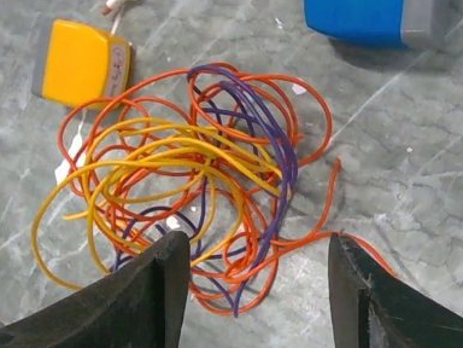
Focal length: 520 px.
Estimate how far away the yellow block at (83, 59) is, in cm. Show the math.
True span ~ 4.1 cm
Edges: (70, 105), (93, 28)
Span in the image = sqrt((93 - 70)**2 + (105 - 28)**2) = 80 px
Depth = focal length * true span / span in the image = 520 * 4.1 / 80 = 26.6 cm
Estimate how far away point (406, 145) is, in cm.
20.4
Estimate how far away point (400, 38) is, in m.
0.18
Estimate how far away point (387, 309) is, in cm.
8.6
